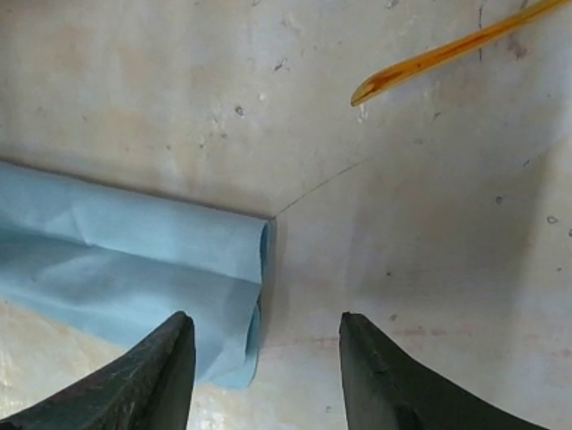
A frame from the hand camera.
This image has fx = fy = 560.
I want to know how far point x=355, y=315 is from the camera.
About 5.5in.
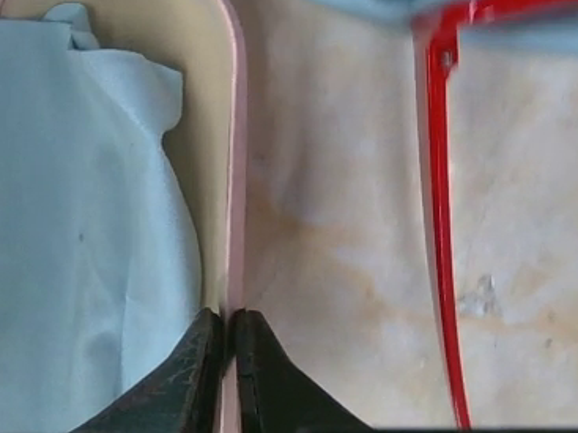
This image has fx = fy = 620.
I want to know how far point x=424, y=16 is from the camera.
About 5.2in.
